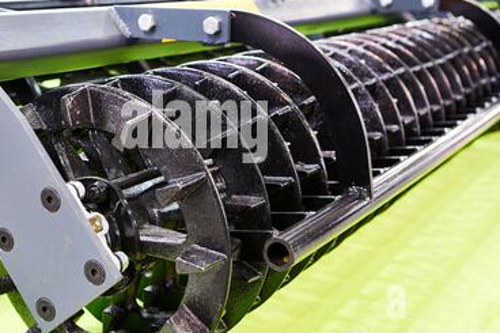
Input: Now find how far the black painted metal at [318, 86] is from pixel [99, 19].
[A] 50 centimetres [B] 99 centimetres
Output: A
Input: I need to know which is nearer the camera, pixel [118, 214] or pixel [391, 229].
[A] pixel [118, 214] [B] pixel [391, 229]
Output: A
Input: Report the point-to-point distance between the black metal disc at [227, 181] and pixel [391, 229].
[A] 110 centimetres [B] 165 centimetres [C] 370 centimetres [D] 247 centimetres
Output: A
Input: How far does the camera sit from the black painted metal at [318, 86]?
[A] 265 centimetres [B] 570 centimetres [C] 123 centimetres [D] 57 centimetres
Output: A
